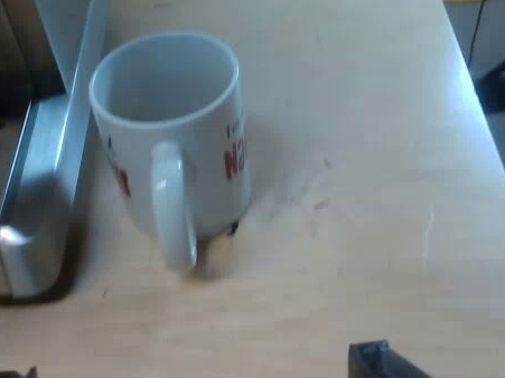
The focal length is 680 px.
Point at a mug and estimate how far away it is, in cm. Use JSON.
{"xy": [172, 140], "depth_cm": 34.5}
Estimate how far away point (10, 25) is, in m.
0.402
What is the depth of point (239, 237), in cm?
40.8
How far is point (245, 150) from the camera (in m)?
0.392
